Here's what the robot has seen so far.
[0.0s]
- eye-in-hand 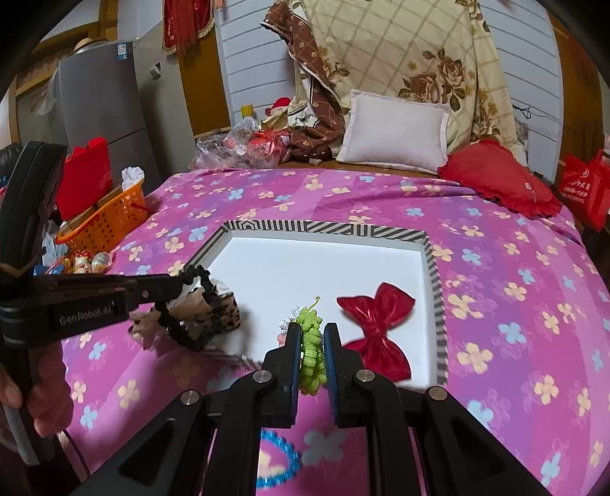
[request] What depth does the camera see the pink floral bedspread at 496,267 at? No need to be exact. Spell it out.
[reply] Twenty-nine centimetres
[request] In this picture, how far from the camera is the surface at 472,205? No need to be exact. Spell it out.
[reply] Forty-four centimetres
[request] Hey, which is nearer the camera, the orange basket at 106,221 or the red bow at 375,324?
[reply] The red bow
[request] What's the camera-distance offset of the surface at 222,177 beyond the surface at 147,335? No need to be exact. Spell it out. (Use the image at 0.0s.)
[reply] Fifty-four centimetres
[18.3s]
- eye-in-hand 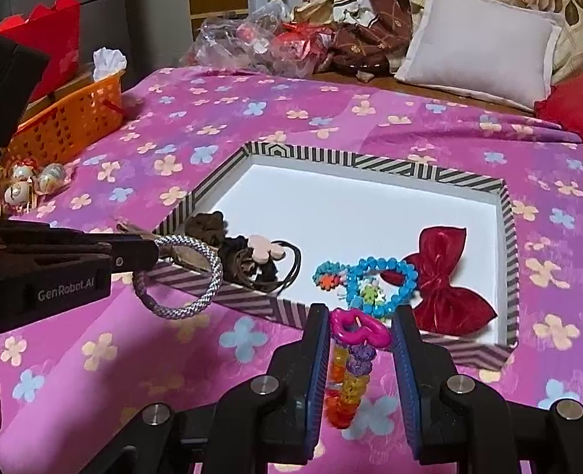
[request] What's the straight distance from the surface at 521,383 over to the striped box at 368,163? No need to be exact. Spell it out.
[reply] Thirty centimetres
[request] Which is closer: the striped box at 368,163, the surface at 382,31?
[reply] The striped box at 368,163
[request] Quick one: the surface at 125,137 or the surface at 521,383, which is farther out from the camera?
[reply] The surface at 125,137
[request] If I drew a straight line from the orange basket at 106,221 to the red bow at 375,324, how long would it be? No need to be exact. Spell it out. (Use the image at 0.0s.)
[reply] Sixty-eight centimetres
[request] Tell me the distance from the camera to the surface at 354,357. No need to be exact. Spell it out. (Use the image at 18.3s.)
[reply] Thirteen centimetres
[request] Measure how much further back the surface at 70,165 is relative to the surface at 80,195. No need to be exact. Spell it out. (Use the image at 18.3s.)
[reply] Nine centimetres
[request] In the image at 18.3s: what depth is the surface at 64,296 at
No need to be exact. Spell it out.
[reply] Twelve centimetres
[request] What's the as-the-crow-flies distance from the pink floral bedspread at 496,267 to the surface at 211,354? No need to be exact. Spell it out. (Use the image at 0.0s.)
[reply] Forty-two centimetres
